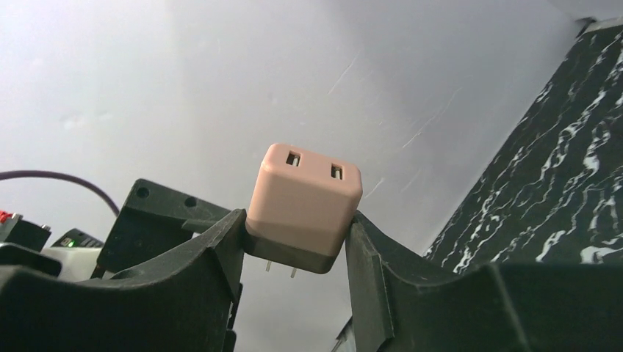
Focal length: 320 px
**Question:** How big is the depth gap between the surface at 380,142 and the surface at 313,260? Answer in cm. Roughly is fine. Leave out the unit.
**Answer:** 51

